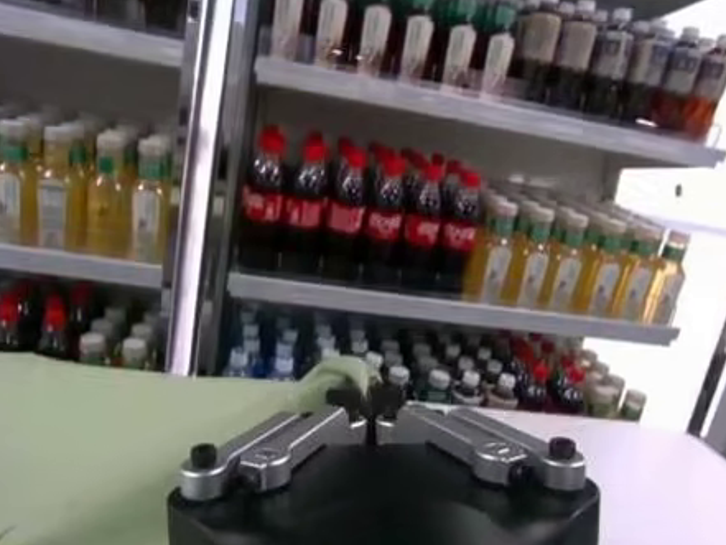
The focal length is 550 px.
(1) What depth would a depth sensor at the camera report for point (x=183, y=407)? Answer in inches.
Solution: Roughly 14 inches.
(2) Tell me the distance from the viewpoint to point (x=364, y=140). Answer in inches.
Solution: Maybe 49 inches.
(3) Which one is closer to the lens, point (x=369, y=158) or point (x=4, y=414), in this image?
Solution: Point (x=4, y=414) is in front.
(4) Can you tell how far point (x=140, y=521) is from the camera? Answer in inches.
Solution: Roughly 10 inches.
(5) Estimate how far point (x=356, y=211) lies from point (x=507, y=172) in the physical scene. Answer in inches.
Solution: Looks like 21 inches.
